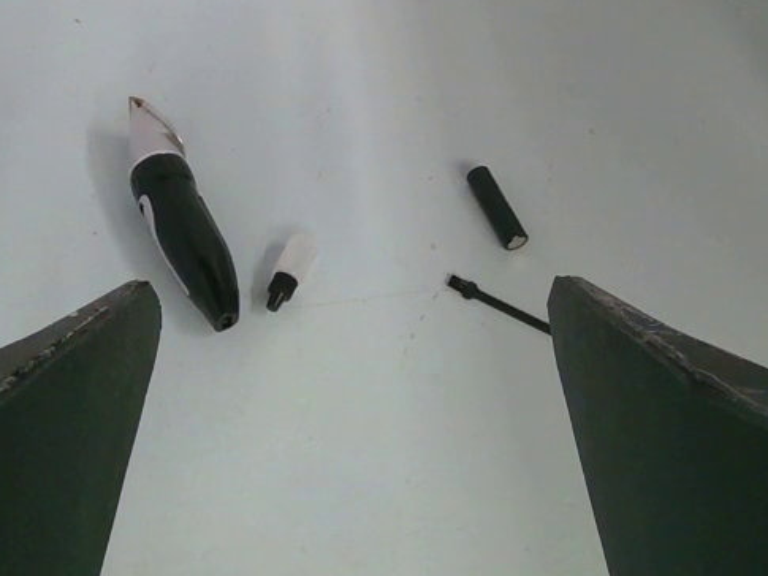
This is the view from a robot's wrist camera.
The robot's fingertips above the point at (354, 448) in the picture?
Yes.

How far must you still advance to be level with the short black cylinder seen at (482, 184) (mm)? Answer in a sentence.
Ignoring sideways offset, the short black cylinder seen at (482, 184) is ahead of the fingertips along the gripper's pointing direction by 251 millimetres.

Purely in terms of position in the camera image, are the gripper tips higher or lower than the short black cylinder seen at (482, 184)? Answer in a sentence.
The gripper tips are lower in the camera image.

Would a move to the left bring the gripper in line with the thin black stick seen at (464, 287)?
No

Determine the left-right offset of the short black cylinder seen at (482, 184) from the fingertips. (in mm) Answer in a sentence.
Relative to the jaws, the side-to-side position of the short black cylinder seen at (482, 184) is 91 millimetres right.

